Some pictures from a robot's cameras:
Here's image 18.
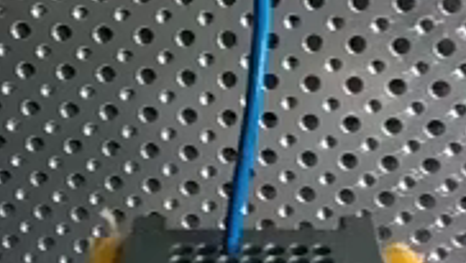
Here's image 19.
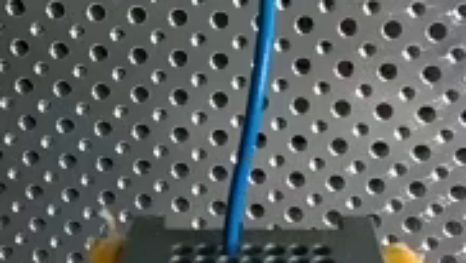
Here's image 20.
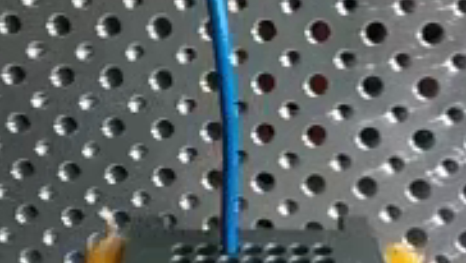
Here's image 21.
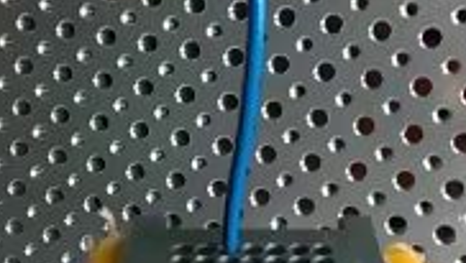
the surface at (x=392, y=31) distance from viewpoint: 12.3 in
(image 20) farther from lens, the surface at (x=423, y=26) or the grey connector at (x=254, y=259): the surface at (x=423, y=26)
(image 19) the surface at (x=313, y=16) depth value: 14.1 in
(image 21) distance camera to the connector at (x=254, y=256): 5.0 in
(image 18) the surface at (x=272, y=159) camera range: 15.4 in
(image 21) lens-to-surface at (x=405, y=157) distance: 12.6 in
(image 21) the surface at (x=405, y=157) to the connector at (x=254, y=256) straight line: 8.1 in
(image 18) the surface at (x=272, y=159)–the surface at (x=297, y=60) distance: 2.2 in
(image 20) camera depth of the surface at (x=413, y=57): 11.1 in
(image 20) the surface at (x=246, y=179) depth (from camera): 12.0 in
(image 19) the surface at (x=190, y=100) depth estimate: 15.0 in
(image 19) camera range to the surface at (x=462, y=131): 14.5 in
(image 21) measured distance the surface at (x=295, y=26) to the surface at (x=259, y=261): 8.2 in
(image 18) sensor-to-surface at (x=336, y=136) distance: 14.9 in
